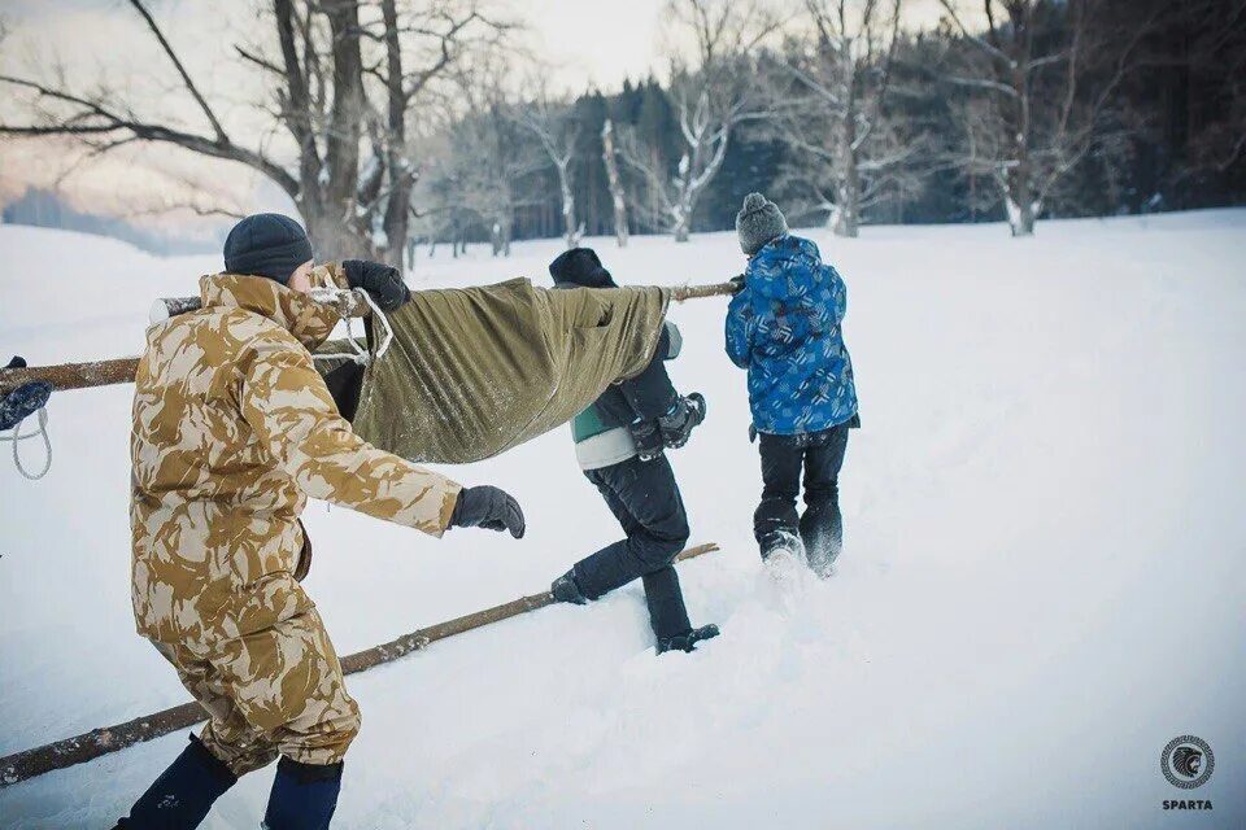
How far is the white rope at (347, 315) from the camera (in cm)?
202.7
